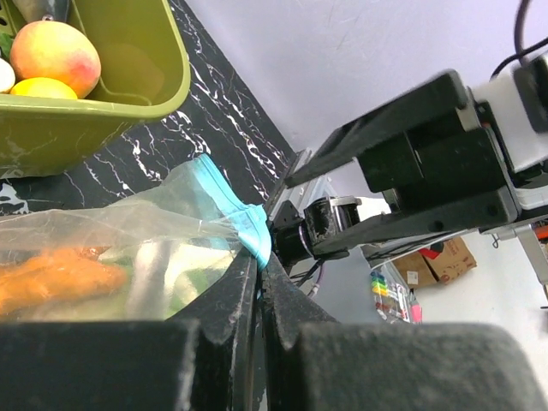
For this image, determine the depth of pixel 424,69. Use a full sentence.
Measured from the camera, pixel 424,69 is 66 centimetres away.
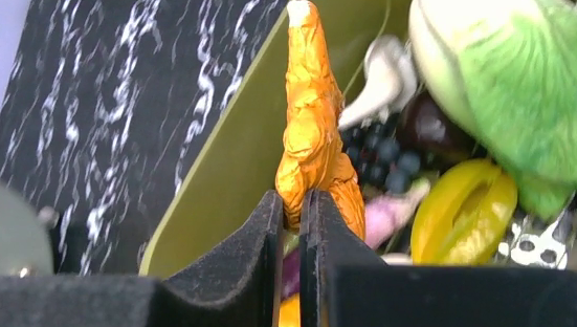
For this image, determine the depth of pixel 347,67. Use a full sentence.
Measured from the camera, pixel 347,67 is 37 centimetres away.
